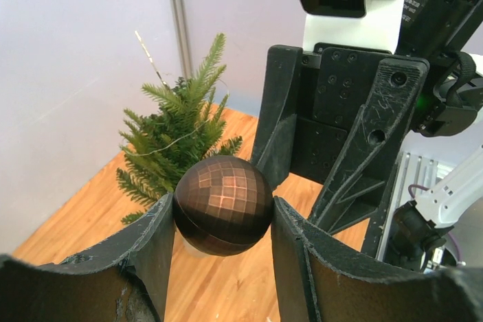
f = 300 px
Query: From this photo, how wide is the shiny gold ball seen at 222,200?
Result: roughly 4.5 cm
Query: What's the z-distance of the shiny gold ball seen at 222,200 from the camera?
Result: 12.3 cm, roughly.
